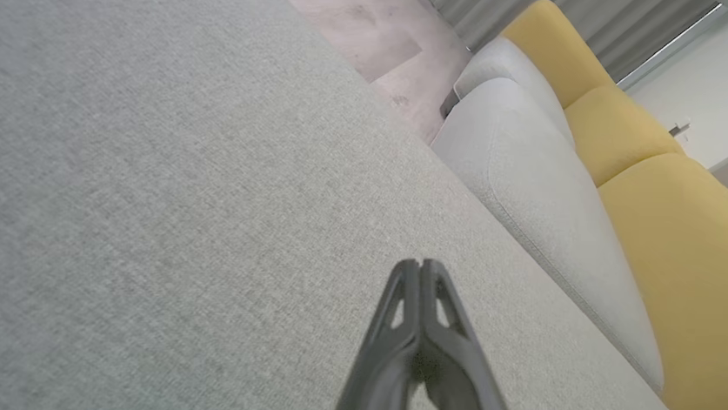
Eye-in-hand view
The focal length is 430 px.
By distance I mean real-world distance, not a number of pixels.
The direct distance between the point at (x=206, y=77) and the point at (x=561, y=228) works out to 61.1cm.
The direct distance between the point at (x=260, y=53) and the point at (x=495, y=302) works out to 23.7cm.
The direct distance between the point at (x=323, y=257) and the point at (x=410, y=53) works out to 199.0cm.
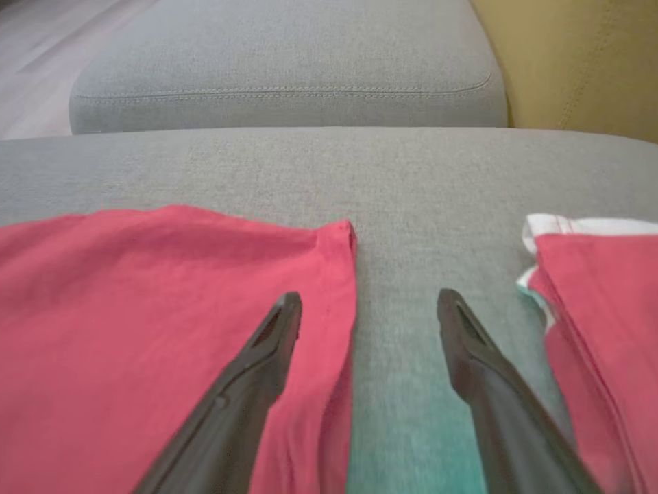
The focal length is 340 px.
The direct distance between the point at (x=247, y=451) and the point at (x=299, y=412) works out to 4.4cm.
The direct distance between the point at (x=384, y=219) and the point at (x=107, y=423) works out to 14.6cm.
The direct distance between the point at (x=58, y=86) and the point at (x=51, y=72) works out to 16.0cm.
